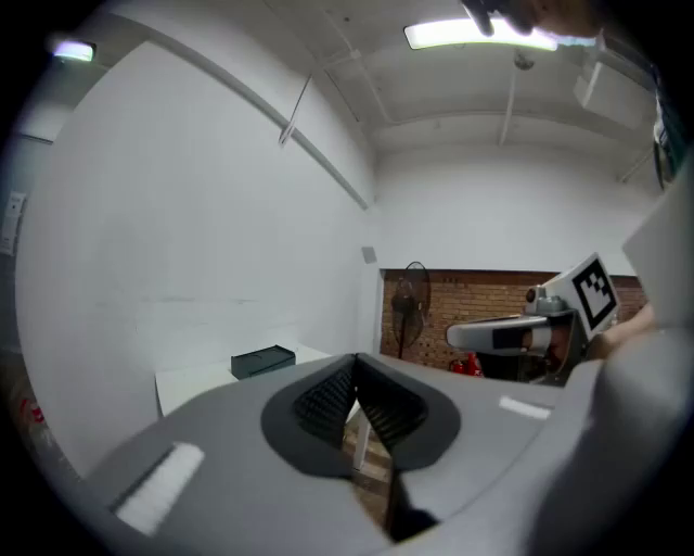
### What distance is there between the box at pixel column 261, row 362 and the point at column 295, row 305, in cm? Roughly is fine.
Approximately 47 centimeters.

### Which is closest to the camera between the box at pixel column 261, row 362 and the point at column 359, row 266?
Pretty sure it's the box at pixel column 261, row 362.

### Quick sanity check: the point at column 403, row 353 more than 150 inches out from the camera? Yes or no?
no

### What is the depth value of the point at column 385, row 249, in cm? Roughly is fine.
Around 192 centimeters.

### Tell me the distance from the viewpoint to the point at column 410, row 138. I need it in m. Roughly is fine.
1.72 meters, roughly.

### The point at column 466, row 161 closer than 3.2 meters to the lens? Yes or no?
yes

